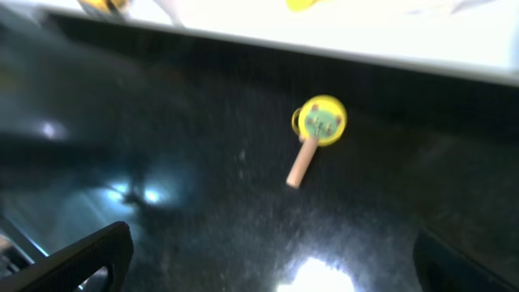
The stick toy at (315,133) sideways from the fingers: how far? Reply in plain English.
With respect to the gripper tips, the lateral displacement of the stick toy at (315,133) is 5.7 cm right.
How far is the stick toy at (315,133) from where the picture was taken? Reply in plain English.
The stick toy at (315,133) lies at roughly 28.5 cm from the camera.
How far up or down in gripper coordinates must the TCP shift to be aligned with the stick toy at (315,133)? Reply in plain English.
For the arm to point straight at the stick toy at (315,133), its up/down shift in the gripper's own frame is 4.7 cm down.
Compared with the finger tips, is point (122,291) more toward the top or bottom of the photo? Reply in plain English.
Point (122,291) is nearer the bottom of the photo than the finger tips.
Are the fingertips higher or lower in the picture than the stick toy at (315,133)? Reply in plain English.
In the picture, the fingertips appear lower than the stick toy at (315,133).
